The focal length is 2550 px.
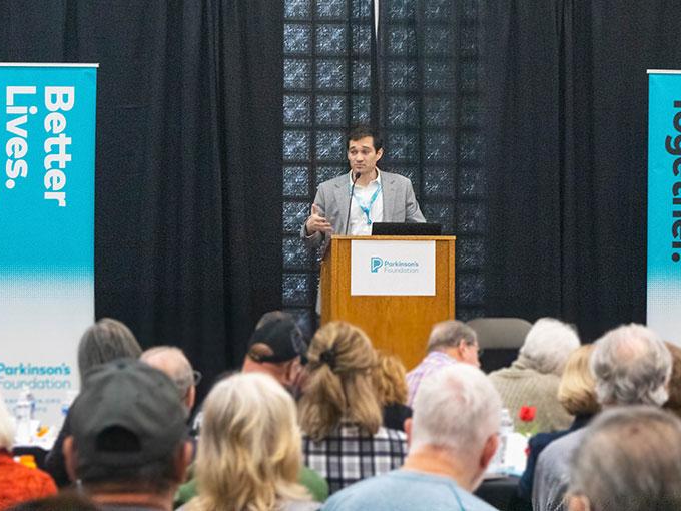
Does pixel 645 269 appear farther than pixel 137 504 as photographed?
Yes

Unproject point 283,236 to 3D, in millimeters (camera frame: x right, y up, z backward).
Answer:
(-386, 127, -17406)

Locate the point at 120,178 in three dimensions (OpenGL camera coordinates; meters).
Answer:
(-1.48, 0.51, -17.13)

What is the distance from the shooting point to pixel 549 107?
17.5m

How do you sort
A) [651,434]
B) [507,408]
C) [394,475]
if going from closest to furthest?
[651,434] → [394,475] → [507,408]

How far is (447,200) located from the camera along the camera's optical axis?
57.2 ft

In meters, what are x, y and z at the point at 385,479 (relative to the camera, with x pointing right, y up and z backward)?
(0.09, -0.44, -5.06)

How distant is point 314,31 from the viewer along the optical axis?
17329 mm

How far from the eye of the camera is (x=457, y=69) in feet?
56.8

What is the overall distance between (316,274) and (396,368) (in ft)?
26.9

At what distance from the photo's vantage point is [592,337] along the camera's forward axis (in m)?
17.8

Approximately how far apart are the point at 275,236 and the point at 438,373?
11767 mm

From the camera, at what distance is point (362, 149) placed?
1510cm

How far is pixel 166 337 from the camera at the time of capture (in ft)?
56.1

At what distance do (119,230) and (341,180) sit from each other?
86.4 inches

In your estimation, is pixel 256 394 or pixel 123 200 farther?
pixel 123 200

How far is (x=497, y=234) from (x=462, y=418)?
1225 centimetres

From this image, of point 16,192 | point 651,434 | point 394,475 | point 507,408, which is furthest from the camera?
point 16,192

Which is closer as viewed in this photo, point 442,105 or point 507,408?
point 507,408

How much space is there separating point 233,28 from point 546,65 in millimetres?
2185

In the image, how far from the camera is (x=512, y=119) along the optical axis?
57.3 feet

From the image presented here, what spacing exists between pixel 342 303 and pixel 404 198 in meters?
2.13

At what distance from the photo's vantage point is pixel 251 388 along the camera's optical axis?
562 centimetres
